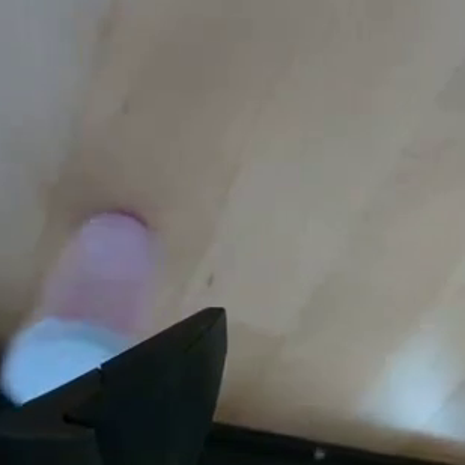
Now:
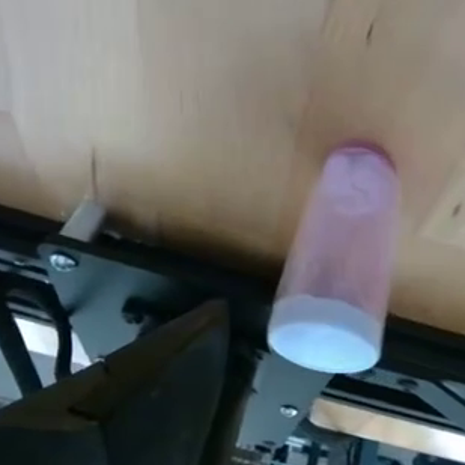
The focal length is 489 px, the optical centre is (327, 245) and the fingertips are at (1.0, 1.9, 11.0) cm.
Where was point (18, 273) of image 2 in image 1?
out of view
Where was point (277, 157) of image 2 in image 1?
[26, 227]
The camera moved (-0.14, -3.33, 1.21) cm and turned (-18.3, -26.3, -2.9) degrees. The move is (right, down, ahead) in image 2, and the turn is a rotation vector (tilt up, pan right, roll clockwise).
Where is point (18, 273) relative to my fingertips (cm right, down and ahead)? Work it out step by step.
Match in image 1: out of view, so can't triangulate
Depth ≈ 21.5 cm
Right of the camera = (x - centre x) * depth / focal length = (18 - 327) * 21.5 / 489 = -13.6 cm
Down from the camera = (y - centre y) * depth / focal length = (273 - 245) * 21.5 / 489 = 1.2 cm
From the fingertips = (right, down, depth) - fingertips = (-13.6, 1.2, 21.5) - (1.0, 1.9, 11.0) = (-14.6, -0.7, 10.5) cm
Between the fingers? no
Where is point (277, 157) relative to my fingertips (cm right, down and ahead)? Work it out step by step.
Match in image 1: (26, 227)
Lens distortion: small
Without the rotation = (26, 227) rotated by (18.3, 26.3, 2.9) degrees = (278, 67)
Parallax in y = 67 - 157 = -90 px
Pixels from centre = 67 - 245 = -178 px
Depth = (focal length * move down - pixels from centre * move ahead) / parallax = (489 * (-3.33) - (-178) * 1.21) / (-90) = (-1628.37 - (-215.38)) / (-90) = -1412.99 / (-90) = 15.7 cm
Right of the camera = (x - centre x) * depth / focal length = (277 - 327) * 15.7 / 489 = -1.6 cm
Down from the camera = (y - centre y) * depth / focal length = (157 - 245) * 15.7 / 489 = -2.8 cm
From the fingertips = (right, down, depth) - fingertips = (-1.6, -2.8, 15.7) - (1.0, 1.9, 11.0) = (-2.6, -4.7, 4.7) cm
Between the fingers? no
